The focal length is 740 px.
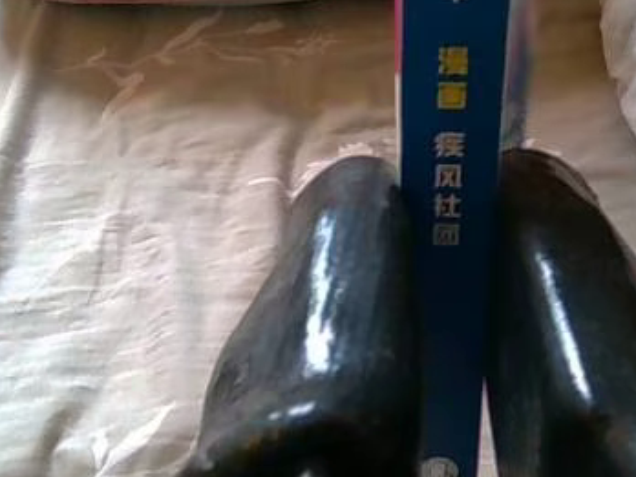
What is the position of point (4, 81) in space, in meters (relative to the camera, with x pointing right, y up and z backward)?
(-0.265, 0.135, -0.669)

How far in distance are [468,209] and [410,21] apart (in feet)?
0.068

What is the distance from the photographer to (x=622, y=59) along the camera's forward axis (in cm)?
51.4

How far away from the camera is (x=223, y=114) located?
607mm

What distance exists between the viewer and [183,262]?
1.702 ft

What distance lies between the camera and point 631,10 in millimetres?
506

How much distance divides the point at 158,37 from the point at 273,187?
22.0 cm

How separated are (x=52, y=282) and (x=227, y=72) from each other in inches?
8.97

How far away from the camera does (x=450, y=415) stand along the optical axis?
3.68 inches

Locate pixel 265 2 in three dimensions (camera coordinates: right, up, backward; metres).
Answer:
(-0.045, 0.211, -0.668)

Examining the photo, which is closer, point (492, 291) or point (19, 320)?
point (492, 291)

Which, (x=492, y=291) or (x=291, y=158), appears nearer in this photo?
(x=492, y=291)

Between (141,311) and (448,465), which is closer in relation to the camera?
(448,465)

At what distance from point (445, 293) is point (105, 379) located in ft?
1.379

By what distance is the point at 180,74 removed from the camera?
0.645 metres

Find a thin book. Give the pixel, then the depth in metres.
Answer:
[461, 136], 0.073 metres

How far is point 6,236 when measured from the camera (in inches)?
21.93

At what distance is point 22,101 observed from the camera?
64.9 cm
